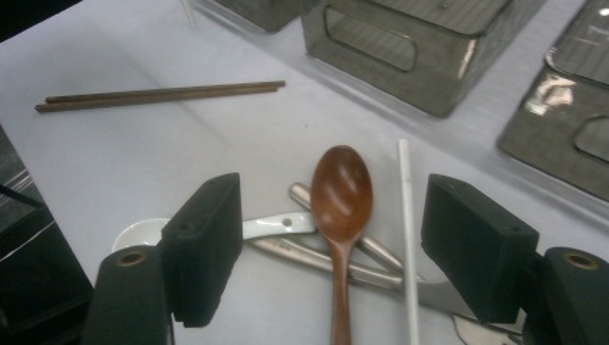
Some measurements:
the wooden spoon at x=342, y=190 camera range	7.9 in
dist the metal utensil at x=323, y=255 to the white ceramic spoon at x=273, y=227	1.5 in
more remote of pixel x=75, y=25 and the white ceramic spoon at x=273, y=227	pixel x=75, y=25
